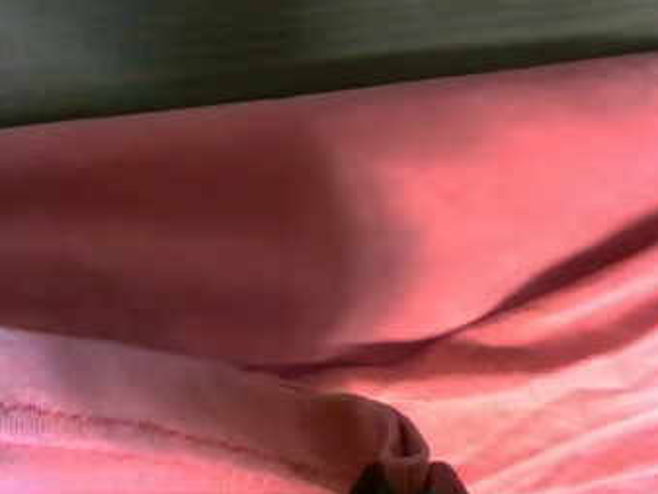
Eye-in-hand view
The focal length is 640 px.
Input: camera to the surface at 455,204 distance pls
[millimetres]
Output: 166 mm
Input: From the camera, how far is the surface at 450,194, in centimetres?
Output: 16.5 cm
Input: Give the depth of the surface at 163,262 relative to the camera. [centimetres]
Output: 16.6 cm
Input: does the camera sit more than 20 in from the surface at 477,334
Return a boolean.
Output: false
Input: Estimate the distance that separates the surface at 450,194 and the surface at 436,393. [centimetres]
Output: 5.5 cm
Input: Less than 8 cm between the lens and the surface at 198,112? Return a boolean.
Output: false
